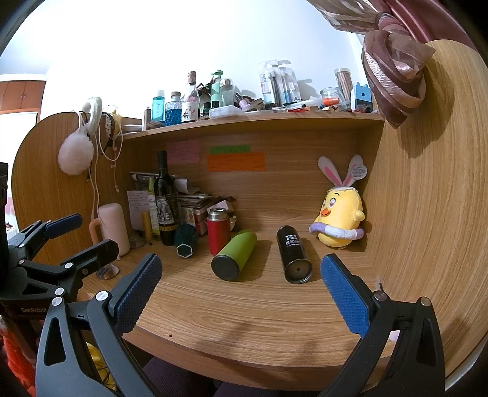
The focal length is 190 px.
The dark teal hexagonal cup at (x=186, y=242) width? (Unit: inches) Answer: 2.7
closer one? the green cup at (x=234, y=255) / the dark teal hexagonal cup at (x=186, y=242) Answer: green cup
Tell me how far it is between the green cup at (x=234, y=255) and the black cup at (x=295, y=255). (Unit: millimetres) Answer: 130
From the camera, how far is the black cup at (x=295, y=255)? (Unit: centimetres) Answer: 37.8
